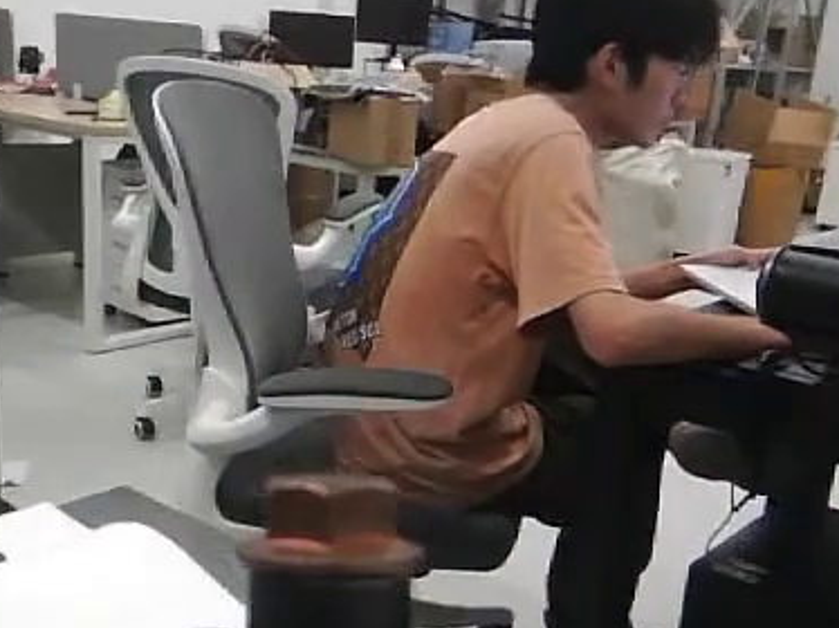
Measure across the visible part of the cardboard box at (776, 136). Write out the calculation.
Actual size ≈ 31.4 cm
Endpoints: (773, 164), (782, 102)
Apparent size = √((782 - 773)² + (164 - 102)²) = 63 px
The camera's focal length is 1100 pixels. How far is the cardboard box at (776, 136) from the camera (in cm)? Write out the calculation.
Distance from the camera = focal length × actual size / apparent size = 1100 × 31.4 / 63 = 548.3 cm
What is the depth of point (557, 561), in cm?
183.7
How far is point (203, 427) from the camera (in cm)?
153.5
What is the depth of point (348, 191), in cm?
353.7
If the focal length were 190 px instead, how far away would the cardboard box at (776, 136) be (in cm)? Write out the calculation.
Distance from the camera = focal length × actual size / apparent size = 190 × 31.4 / 63 = 94.7 cm
